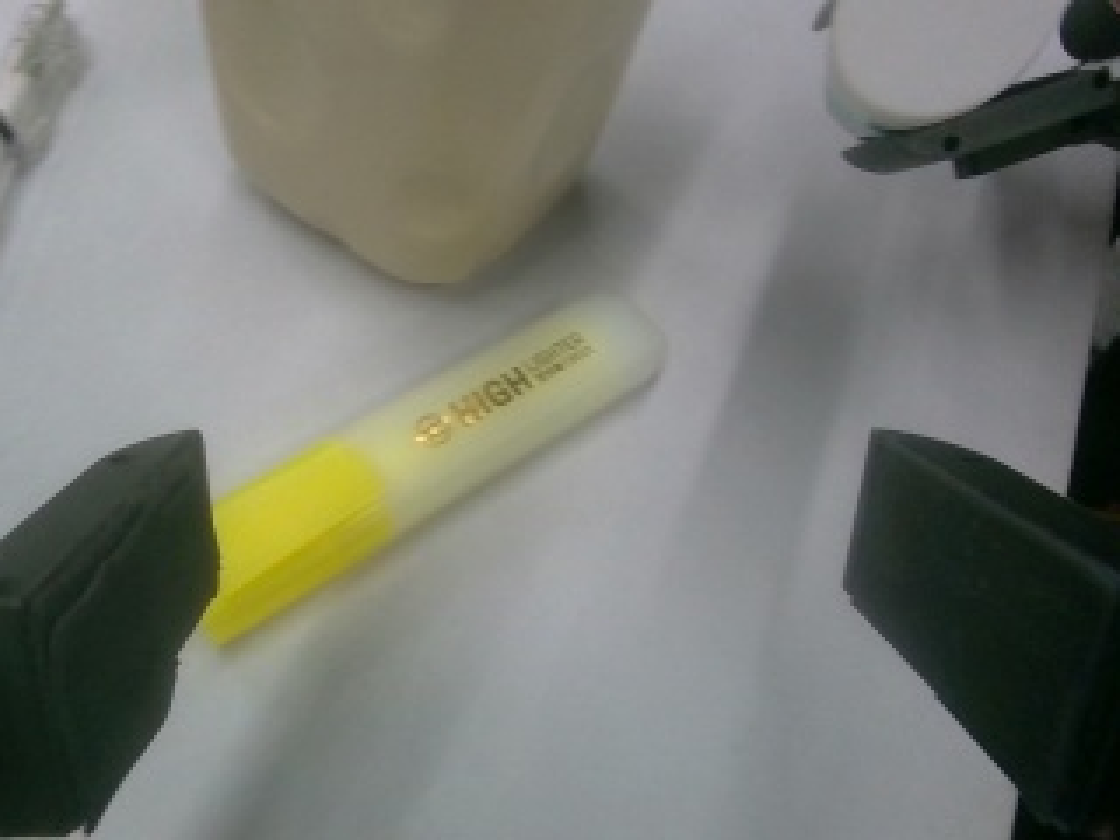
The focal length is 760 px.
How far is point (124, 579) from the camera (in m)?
0.07
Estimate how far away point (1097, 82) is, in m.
0.15
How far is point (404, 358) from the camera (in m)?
0.18
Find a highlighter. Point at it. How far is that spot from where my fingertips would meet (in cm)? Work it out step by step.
Where the fingertips would meet: pixel (520, 470), depth ≈ 11.4 cm
Highlighter: pixel (309, 519), depth ≈ 14.5 cm
Forward = object depth - fingertip depth = 14.5 - 11.4 = 3.1 cm
Right of the fingertips ≈ -3.7 cm
Down from the fingertips ≈ 1.1 cm
Total distance = √(forward² + right² + down²) = √(3.1² + (-3.7)² + 1.1²) = 5.0 cm
